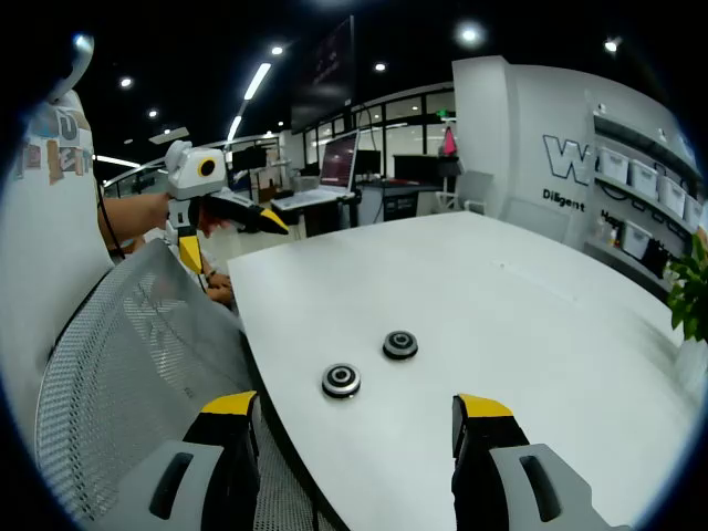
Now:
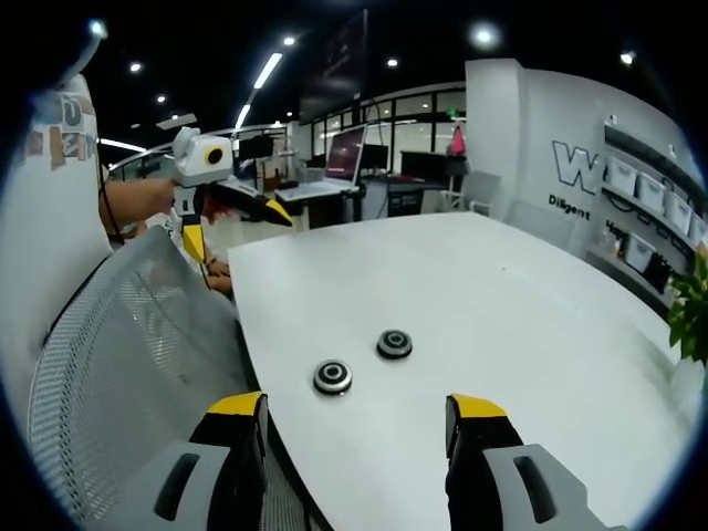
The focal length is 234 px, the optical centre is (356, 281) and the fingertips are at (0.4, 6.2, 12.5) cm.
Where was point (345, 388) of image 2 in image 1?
[354, 391]
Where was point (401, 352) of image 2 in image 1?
[406, 352]
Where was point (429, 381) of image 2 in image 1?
[435, 380]
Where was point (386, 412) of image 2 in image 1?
[395, 412]
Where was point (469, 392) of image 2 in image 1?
[476, 392]
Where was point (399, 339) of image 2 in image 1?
[405, 339]
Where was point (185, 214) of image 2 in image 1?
[180, 226]
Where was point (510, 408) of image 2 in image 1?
[515, 405]
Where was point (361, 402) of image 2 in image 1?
[369, 404]
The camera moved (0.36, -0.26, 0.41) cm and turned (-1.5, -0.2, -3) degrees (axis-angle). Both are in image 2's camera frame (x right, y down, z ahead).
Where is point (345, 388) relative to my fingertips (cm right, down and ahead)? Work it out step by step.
Same point in image 1: (354, 391)
Lens distortion: small
With the camera's turn undone = (354, 391) rotated by (1.5, 0.2, 3) degrees = (349, 383)
Parallax in y = 383 - 388 = -5 px, too small to triangulate
Estimated depth: about 22.9 cm
Right of the camera: about -1.2 cm
Down from the camera: about 11.3 cm
Offset = (right, down, depth) - fingertips = (-1.2, 11.3, 22.9) - (0.4, 6.2, 12.5) = (-1.6, 5.1, 10.4) cm
If I closed now, would that point be between the fingertips? no
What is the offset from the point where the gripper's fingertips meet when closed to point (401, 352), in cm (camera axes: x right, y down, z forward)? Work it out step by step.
Same point in image 1: (406, 352)
Lens distortion: small
With the camera's turn undone = (406, 352) rotated by (1.5, 0.2, 3) degrees = (403, 348)
Parallax in y = 348 - 352 = -4 px, too small to triangulate
Estimated depth: about 27.0 cm
Right of the camera: about 5.4 cm
Down from the camera: about 8.6 cm
Offset = (right, down, depth) - fingertips = (5.4, 8.6, 27.0) - (0.4, 6.2, 12.5) = (5.0, 2.4, 14.5) cm
If I closed now, would that point be between the fingertips? no
